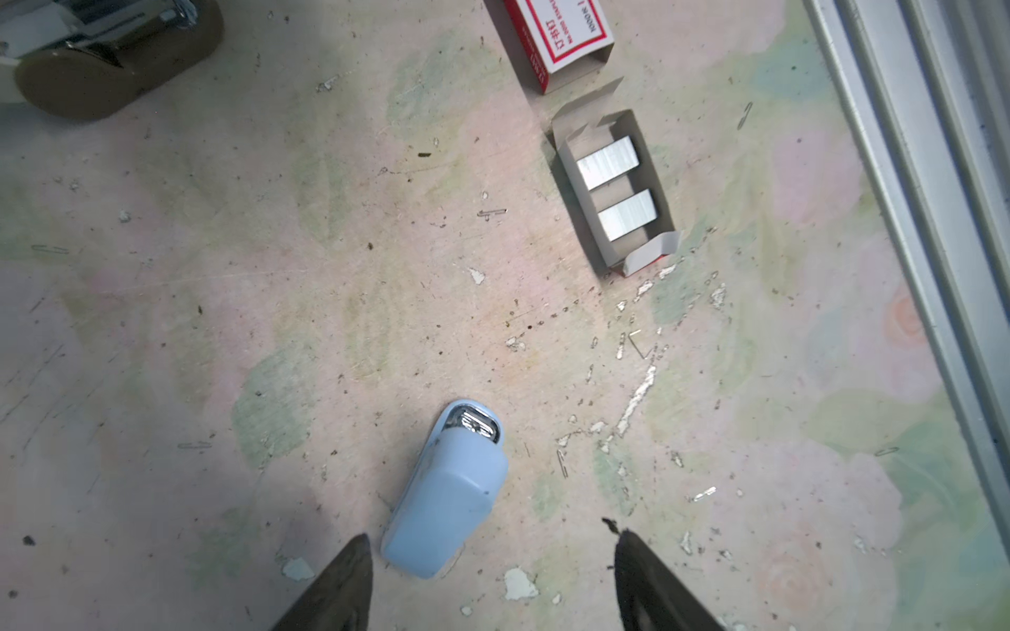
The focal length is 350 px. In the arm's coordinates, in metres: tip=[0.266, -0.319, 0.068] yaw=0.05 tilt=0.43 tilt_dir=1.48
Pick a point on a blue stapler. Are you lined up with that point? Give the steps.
Blue stapler: pixel (445, 503)
Spot straight below the gripper: (484, 515)
Error right in the picture ≈ -0.012 m
Error up in the picture ≈ 0.003 m
Picture right, in the arm's axes = (cos(yaw), sin(yaw)) = (cos(0.05), sin(0.05)) = (0.999, 0.050)
Picture up, in the arm's axes = (-sin(yaw), cos(yaw)) = (-0.050, 0.999)
Move = error right × picture right + error up × picture up = -0.012 × (0.999, 0.050) + 0.003 × (-0.050, 0.999) = (-0.012, 0.002) m
Target = tip + move = (0.266, -0.319) + (-0.012, 0.002) = (0.254, -0.317) m
Distance to move = √((-0.012)² + 0.002²) = 0.012 m
Lined up (within 0.02 m)? 0.012 < 0.02, so yes
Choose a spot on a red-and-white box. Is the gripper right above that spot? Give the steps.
Red-and-white box: pixel (558, 32)
Spot straight below the gripper: (484, 515)
Error right in the picture ≈ 0.030 m
Error up in the picture ≈ 0.160 m
Picture right, in the arm's axes = (cos(yaw), sin(yaw)) = (cos(0.05), sin(0.05)) = (0.999, 0.050)
Picture up, in the arm's axes = (-sin(yaw), cos(yaw)) = (-0.050, 0.999)
Move = error right × picture right + error up × picture up = 0.030 × (0.999, 0.050) + 0.160 × (-0.050, 0.999) = (0.022, 0.161) m
Target = tip + move = (0.266, -0.319) + (0.022, 0.161) = (0.288, -0.158) m
Distance to move = √(0.022² + 0.161²) = 0.162 m
Lined up (within 0.02 m)? 0.162 ≥ 0.02, so no
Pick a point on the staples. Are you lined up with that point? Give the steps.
Staples: pixel (606, 164)
Spot straight below the gripper: (484, 515)
Error right in the picture ≈ 0.053 m
Error up in the picture ≈ 0.118 m
Picture right, in the arm's axes = (cos(yaw), sin(yaw)) = (cos(0.05), sin(0.05)) = (0.999, 0.050)
Picture up, in the arm's axes = (-sin(yaw), cos(yaw)) = (-0.050, 0.999)
Move = error right × picture right + error up × picture up = 0.053 × (0.999, 0.050) + 0.118 × (-0.050, 0.999) = (0.047, 0.121) m
Target = tip + move = (0.266, -0.319) + (0.047, 0.121) = (0.313, -0.198) m
Distance to move = √(0.047² + 0.121²) = 0.130 m
Lined up (within 0.02 m)? 0.130 ≥ 0.02, so no
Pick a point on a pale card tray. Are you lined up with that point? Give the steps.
Pale card tray: pixel (650, 256)
Spot straight below the gripper: (484, 515)
Error right in the picture ≈ 0.069 m
Error up in the picture ≈ 0.082 m
Picture right, in the arm's axes = (cos(yaw), sin(yaw)) = (cos(0.05), sin(0.05)) = (0.999, 0.050)
Picture up, in the arm's axes = (-sin(yaw), cos(yaw)) = (-0.050, 0.999)
Move = error right × picture right + error up × picture up = 0.069 × (0.999, 0.050) + 0.082 × (-0.050, 0.999) = (0.065, 0.085) m
Target = tip + move = (0.266, -0.319) + (0.065, 0.085) = (0.331, -0.234) m
Distance to move = √(0.065² + 0.085²) = 0.107 m
Lined up (within 0.02 m)? 0.107 ≥ 0.02, so no
